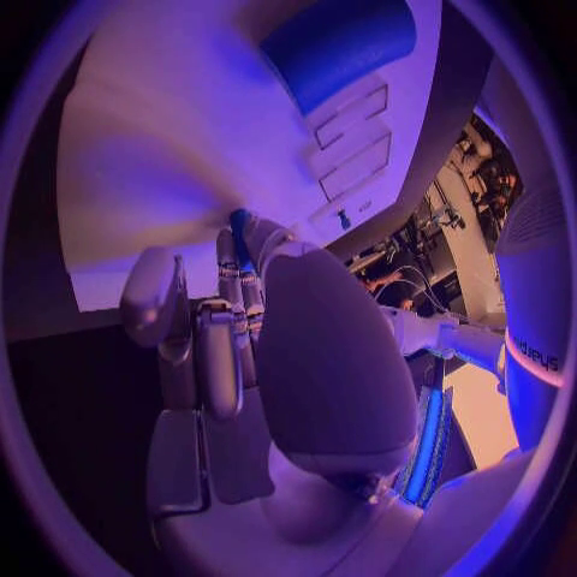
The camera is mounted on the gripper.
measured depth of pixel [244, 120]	7.0 cm
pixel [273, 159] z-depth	10.3 cm
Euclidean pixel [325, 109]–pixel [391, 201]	27.0 cm
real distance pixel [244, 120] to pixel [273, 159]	3.6 cm
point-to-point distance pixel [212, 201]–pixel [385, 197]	27.6 cm
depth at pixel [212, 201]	11.0 cm
